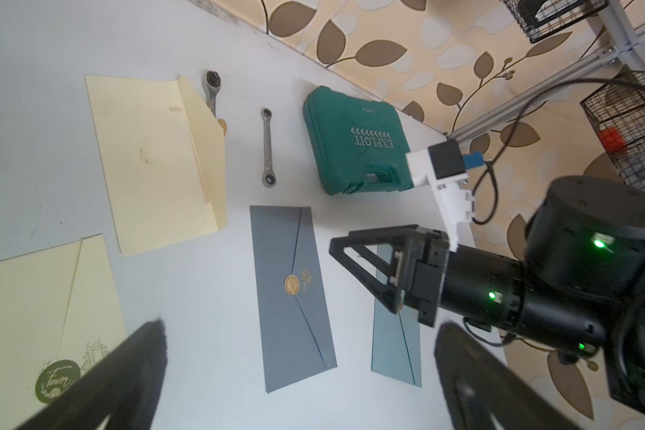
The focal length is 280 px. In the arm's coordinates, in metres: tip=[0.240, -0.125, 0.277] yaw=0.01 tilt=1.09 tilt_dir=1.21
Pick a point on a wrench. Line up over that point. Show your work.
Wrench: pixel (270, 180)
Where the gripper would land: (151, 341)
Error right in the image ≈ 0.122 m
Error up in the image ≈ 0.213 m
Image right, in the arm's axes = (cos(yaw), sin(yaw)) = (cos(0.01), sin(0.01)) = (1.000, 0.010)
Image up, in the arm's axes = (-sin(yaw), cos(yaw)) = (-0.010, 1.000)
Move = error right × image right + error up × image up = 0.122 × (1.000, 0.010) + 0.213 × (-0.010, 1.000) = (0.120, 0.214) m
New position = tip + move = (0.240, -0.125) + (0.120, 0.214) = (0.360, 0.089) m
Distance to move = √(0.120² + 0.214²) = 0.245 m
Lined up to begin with (within 0.02 m)? 0.245 ≥ 0.02, so no
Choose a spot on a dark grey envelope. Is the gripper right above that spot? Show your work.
Dark grey envelope: pixel (295, 324)
Where the gripper would land: (151, 341)
Error right in the image ≈ 0.174 m
Error up in the image ≈ 0.020 m
Image right, in the arm's axes = (cos(yaw), sin(yaw)) = (cos(0.01), sin(0.01)) = (1.000, 0.010)
Image up, in the arm's axes = (-sin(yaw), cos(yaw)) = (-0.010, 1.000)
Move = error right × image right + error up × image up = 0.174 × (1.000, 0.010) + 0.020 × (-0.010, 1.000) = (0.174, 0.022) m
New position = tip + move = (0.240, -0.125) + (0.174, 0.022) = (0.414, -0.103) m
Distance to move = √(0.174² + 0.022²) = 0.175 m
Lined up (within 0.02 m)? 0.175 ≥ 0.02, so no
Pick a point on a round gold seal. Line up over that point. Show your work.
Round gold seal: pixel (292, 282)
Where the gripper would land: (151, 341)
Error right in the image ≈ 0.169 m
Error up in the image ≈ 0.070 m
Image right, in the arm's axes = (cos(yaw), sin(yaw)) = (cos(0.01), sin(0.01)) = (1.000, 0.010)
Image up, in the arm's axes = (-sin(yaw), cos(yaw)) = (-0.010, 1.000)
Move = error right × image right + error up × image up = 0.169 × (1.000, 0.010) + 0.070 × (-0.010, 1.000) = (0.168, 0.072) m
New position = tip + move = (0.240, -0.125) + (0.168, 0.072) = (0.408, -0.053) m
Distance to move = √(0.168² + 0.072²) = 0.183 m
Lined up to begin with (within 0.02 m)? 0.183 ≥ 0.02, so no
